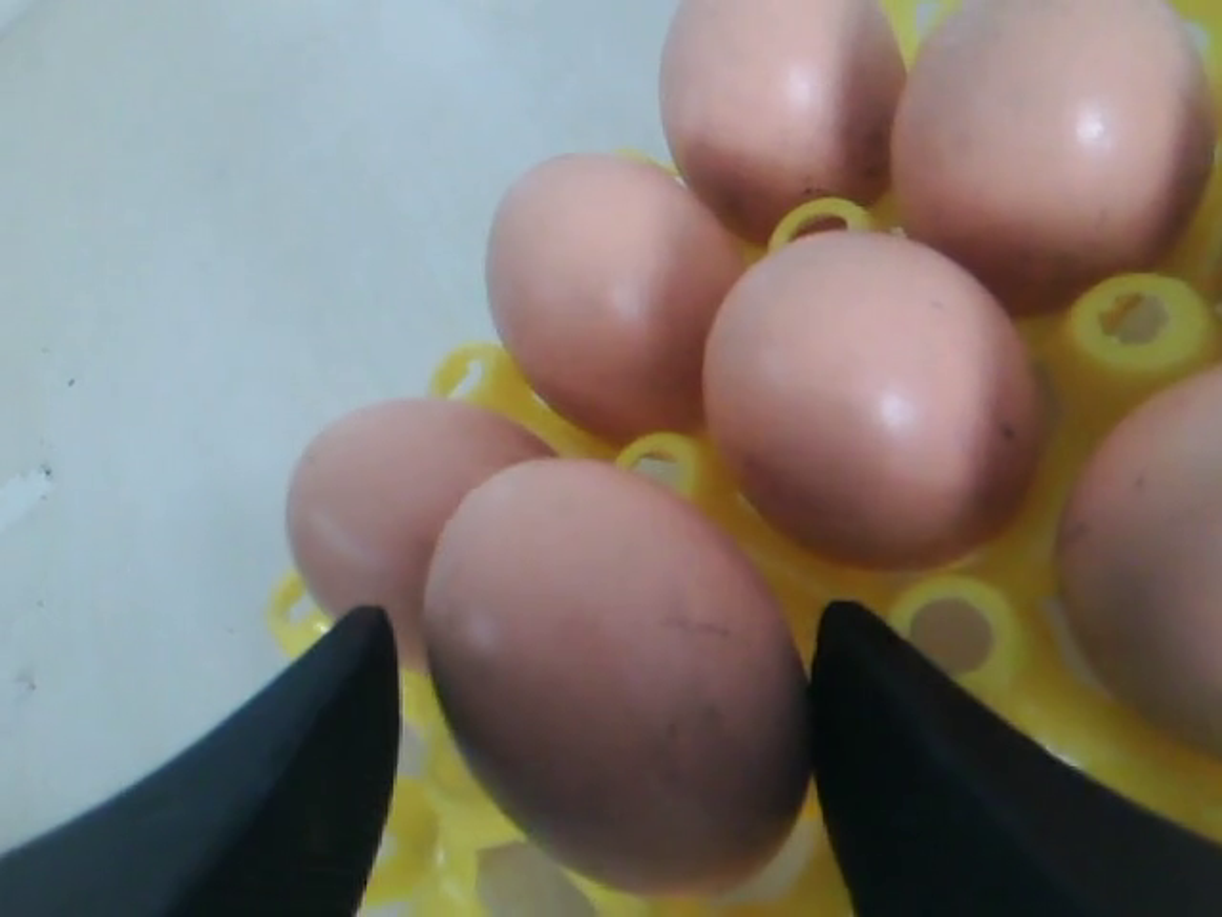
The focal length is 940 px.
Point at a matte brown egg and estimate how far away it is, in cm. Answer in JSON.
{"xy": [384, 476], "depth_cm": 13.7}
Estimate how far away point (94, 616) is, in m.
0.26
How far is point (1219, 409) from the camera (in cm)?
9.0
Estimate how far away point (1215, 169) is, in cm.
12.8
